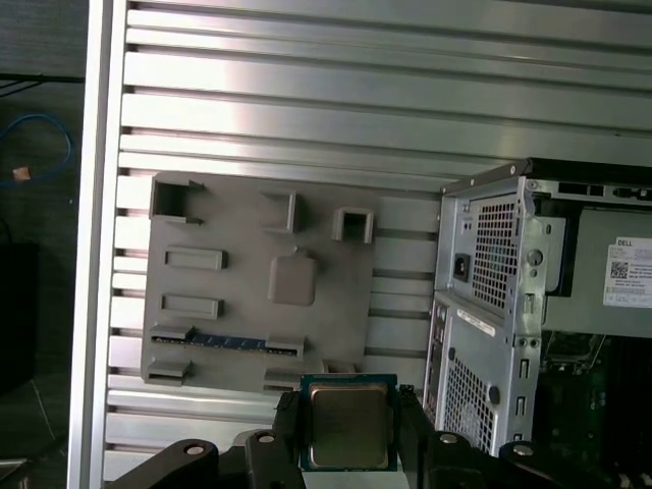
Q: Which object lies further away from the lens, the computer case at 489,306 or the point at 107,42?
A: point at 107,42
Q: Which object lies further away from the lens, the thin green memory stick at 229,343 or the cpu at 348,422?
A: thin green memory stick
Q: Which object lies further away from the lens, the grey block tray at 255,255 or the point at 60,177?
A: point at 60,177
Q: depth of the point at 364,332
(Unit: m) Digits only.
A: 0.400
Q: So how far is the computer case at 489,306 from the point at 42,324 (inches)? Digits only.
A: 55.0
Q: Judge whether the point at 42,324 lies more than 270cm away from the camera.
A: No.
